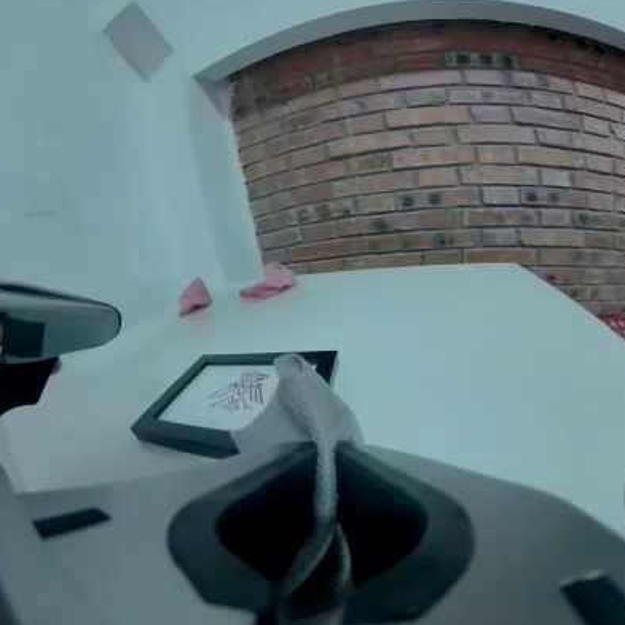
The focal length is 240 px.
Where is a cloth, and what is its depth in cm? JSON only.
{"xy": [279, 278], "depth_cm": 50.4}
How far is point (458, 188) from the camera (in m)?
0.565
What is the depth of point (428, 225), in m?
0.633
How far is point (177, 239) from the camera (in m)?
0.637
